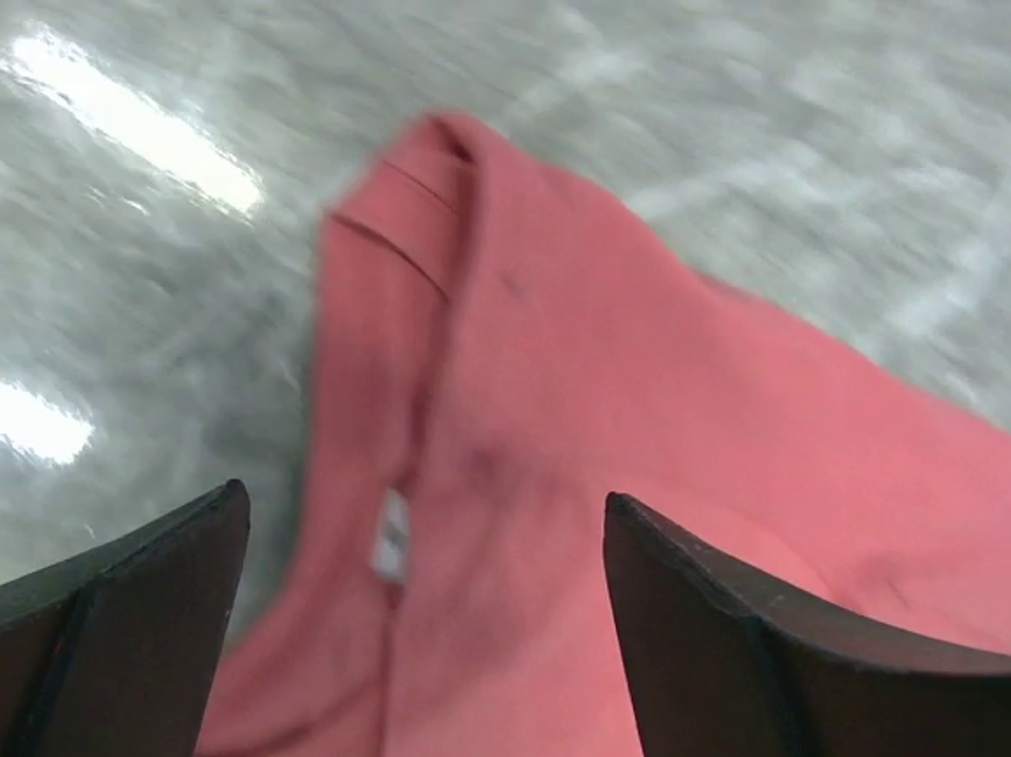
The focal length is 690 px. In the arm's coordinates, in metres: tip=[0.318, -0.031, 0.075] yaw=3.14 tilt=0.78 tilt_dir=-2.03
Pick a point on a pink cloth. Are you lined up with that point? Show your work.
Pink cloth: pixel (525, 359)
Spot straight below the gripper: (353, 447)
Offset right in the image ≈ 0.052 m
Offset up in the image ≈ 0.025 m
Image right, in the arm's axes = (cos(yaw), sin(yaw)) = (cos(3.14), sin(3.14)) = (-1.000, 0.002)
Image up, in the arm's axes = (-sin(yaw), cos(yaw)) = (-0.002, -1.000)
Move = offset right · image right + offset up · image up = 0.052 · (-1.000, 0.002) + 0.025 · (-0.002, -1.000) = (-0.052, -0.025) m
Target = tip + move = (0.318, -0.031) + (-0.052, -0.025) = (0.266, -0.056) m
Length of the move = √((-0.052)² + (-0.025)²) = 0.058 m
Lined up (within 0.02 m)? 0.058 ≥ 0.02, so no
